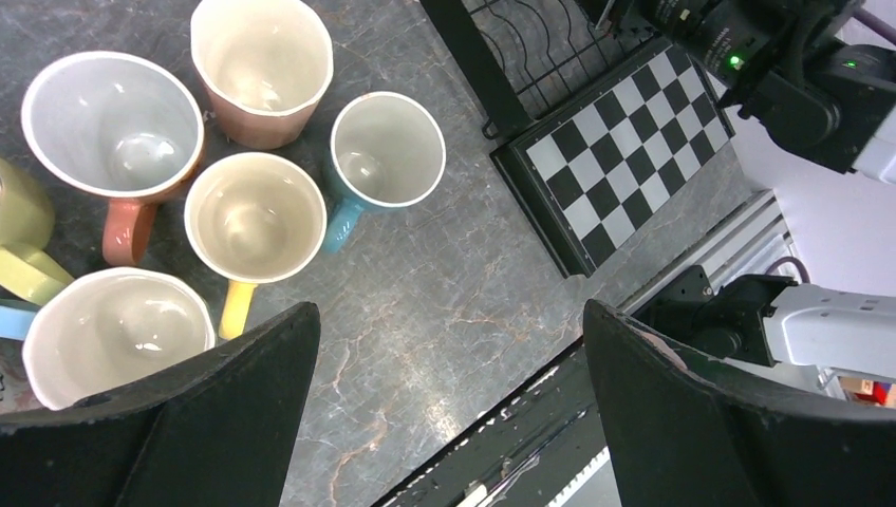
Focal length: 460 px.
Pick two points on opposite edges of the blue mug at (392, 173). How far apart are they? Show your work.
Real span: about 7.9 cm
Endpoints: (328, 170), (441, 176)
Span in the image = sqrt((441 - 328)^2 + (176 - 170)^2) = 113 px
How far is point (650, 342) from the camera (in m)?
0.104
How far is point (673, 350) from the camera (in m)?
0.100
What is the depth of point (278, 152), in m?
0.381
